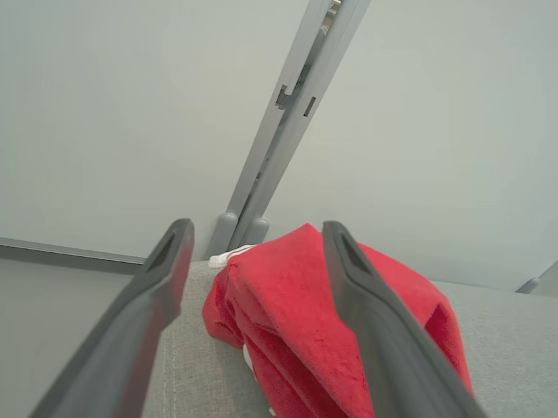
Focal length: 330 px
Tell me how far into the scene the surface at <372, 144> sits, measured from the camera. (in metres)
roughly 0.626 metres

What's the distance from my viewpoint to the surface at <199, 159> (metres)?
roughly 0.558 metres

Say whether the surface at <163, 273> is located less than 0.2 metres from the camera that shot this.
yes

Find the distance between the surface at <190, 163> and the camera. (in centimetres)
roughly 55.8 centimetres

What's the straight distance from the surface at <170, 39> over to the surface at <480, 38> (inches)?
roughly 19.5 inches

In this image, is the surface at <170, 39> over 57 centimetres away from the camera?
no

